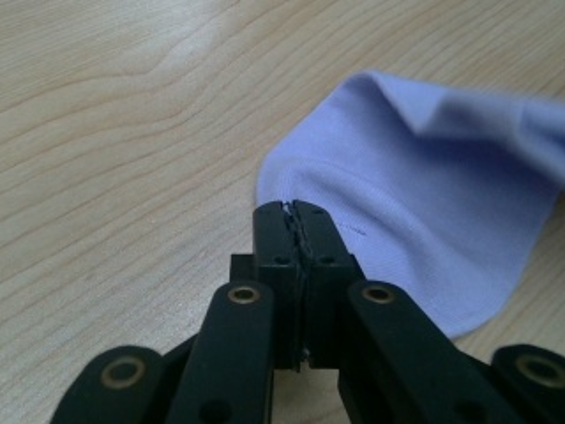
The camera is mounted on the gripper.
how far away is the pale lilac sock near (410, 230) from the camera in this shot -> 105 mm.
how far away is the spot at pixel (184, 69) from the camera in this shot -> 145 mm.
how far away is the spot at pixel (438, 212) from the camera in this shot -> 112 mm.
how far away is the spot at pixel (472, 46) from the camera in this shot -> 172 mm.
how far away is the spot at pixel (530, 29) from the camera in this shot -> 182 mm.
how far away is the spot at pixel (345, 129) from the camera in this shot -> 126 mm.
